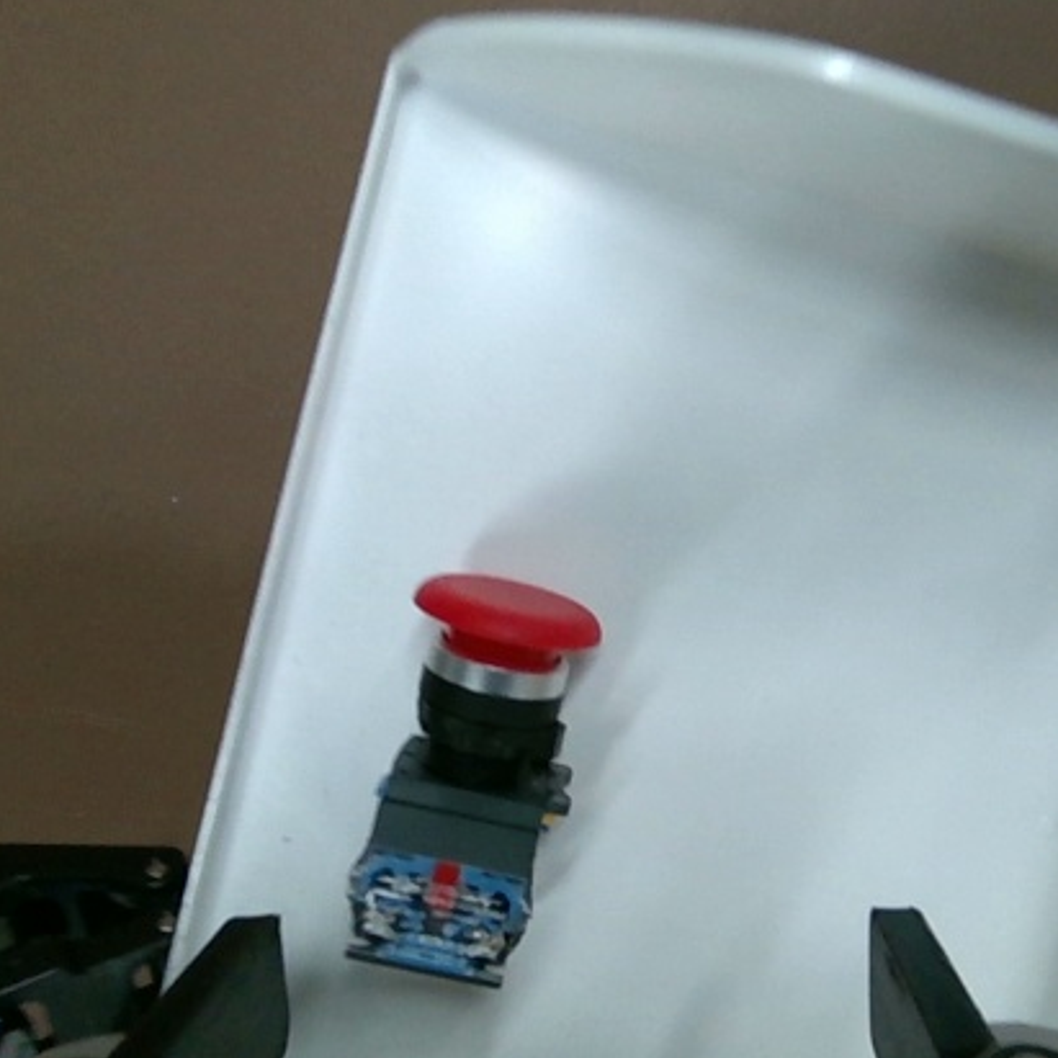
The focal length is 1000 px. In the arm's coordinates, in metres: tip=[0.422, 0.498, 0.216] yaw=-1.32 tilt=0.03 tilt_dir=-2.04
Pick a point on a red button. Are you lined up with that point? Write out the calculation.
Red button: pixel (513, 626)
Going straight down, the gripper lands at: (587, 773)
Offset right in the image ≈ -0.014 m
Offset up in the image ≈ 0.042 m
Image right, in the arm's axes = (cos(yaw), sin(yaw)) = (cos(-1.32), sin(-1.32)) = (0.248, -0.969)
Image up, in the arm's axes = (-sin(yaw), cos(yaw)) = (0.969, 0.248)
Move = offset right * image right + offset up * image up = -0.014 * (0.248, -0.969) + 0.042 * (0.969, 0.248) = (0.037, 0.024) m
Goal = tip + move = (0.422, 0.498) + (0.037, 0.024) = (0.459, 0.522) m
Distance to move = sqrt(0.037^2 + 0.024^2) = 0.044 m
Lined up (within 0.02 m)? 0.044 >= 0.02, so no
